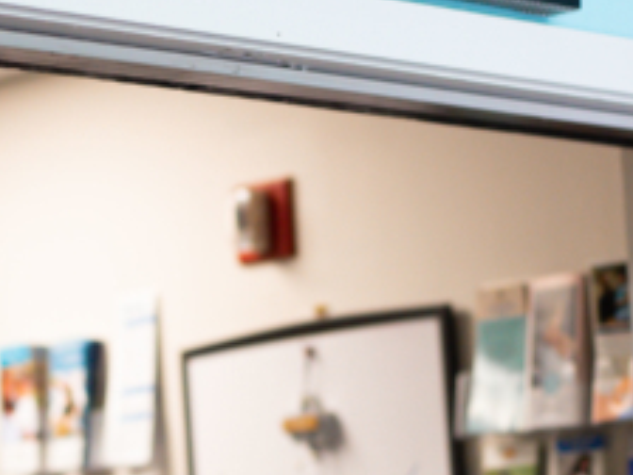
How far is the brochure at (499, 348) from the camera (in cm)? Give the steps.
Endpoints: (497, 285), (495, 432)
Real span ~ 24.8 cm
Span in pixels = sqrt((497 - 495)**2 + (432 - 285)**2) = 147 px
Focal length ~ 1780 px
Depth = focal length * real span / span in pixels = 1780 * 24.8 / 147 = 300.3 cm
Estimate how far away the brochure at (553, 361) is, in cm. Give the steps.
Endpoints: (557, 275), (557, 427)
Real span ~ 25.0 cm
Span in pixels = 427 - 275 = 152 px
Depth = focal length * real span / span in pixels = 1780 * 25.0 / 152 = 292.8 cm
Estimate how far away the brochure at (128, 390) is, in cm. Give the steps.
Endpoints: (139, 293), (125, 466)
Real span ~ 36.5 cm
Span in pixels = sqrt((139 - 125)**2 + (466 - 293)**2) = 174 px
Depth = focal length * real span / span in pixels = 1780 * 36.5 / 174 = 373.4 cm
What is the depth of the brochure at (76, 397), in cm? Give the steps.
Endpoints: (77, 340), (74, 470)
Real span ~ 27.6 cm
Span in pixels = sqrt((77 - 74)**2 + (470 - 340)**2) = 130 px
Depth = focal length * real span / span in pixels = 1780 * 27.6 / 130 = 377.9 cm
